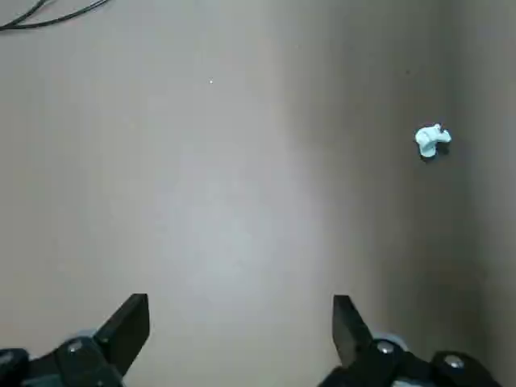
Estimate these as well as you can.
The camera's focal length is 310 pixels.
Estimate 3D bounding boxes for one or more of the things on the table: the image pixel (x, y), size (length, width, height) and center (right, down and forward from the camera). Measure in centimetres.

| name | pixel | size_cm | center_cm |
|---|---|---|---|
| small white plastic part | [427, 138] | [5.6, 4.9, 1.9] | [29.5, -9.3, 53.2] |

